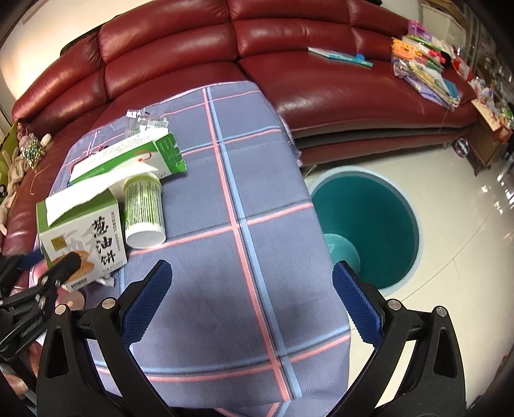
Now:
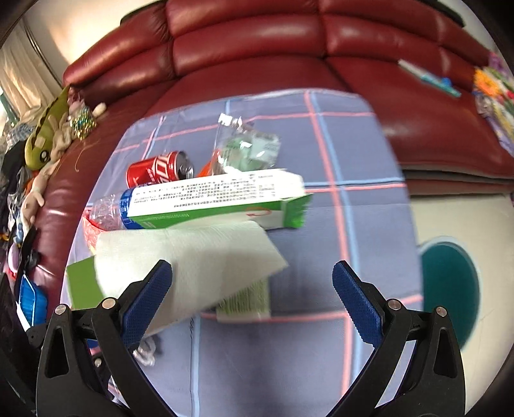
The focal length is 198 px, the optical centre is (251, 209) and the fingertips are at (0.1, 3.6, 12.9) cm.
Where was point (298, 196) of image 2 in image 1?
[163, 136]
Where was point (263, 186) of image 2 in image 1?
[143, 137]
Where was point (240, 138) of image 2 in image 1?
[140, 123]
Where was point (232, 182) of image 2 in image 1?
[127, 142]
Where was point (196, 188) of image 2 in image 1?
[107, 151]
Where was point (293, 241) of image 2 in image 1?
[184, 184]
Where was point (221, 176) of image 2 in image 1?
[122, 141]
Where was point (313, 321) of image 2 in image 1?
[205, 237]
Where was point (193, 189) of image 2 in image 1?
[106, 152]
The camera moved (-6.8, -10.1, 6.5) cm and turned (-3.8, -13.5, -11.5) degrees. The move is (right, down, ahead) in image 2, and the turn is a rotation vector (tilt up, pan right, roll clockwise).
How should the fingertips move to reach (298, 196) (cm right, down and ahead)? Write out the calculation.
Match in image 1: (163, 136)
Lens distortion: too large to triangulate
Estimated depth ≈ 14.9 cm
Right of the camera ≈ 3.7 cm
Down from the camera ≈ -1.0 cm
From the fingertips = (right, down, depth) - fingertips = (3.7, -1.0, 14.9) - (0.1, 3.6, 12.9) = (3.6, -4.6, 2.0) cm
If I closed now, would that point be between the fingertips? no
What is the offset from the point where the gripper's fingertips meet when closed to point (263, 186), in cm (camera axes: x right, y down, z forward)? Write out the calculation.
Match in image 1: (143, 137)
Lens distortion: too large to triangulate
Estimated depth ≈ 15.3 cm
Right of the camera = (x - centre x) * depth / focal length = (263 - 251) * 15.3 / 198 = 0.9 cm
Down from the camera = (y - centre y) * depth / focal length = (186 - 209) * 15.3 / 198 = -1.8 cm
From the fingertips = (right, down, depth) - fingertips = (0.9, -1.8, 15.3) - (0.1, 3.6, 12.9) = (0.8, -5.4, 2.4) cm
If I closed now, would that point be between the fingertips? no
